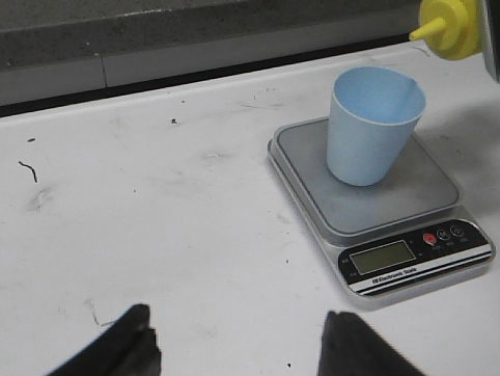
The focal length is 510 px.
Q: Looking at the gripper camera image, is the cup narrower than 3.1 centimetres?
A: Nope.
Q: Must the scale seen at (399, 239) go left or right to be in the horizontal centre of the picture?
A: left
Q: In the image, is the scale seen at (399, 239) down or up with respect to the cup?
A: down
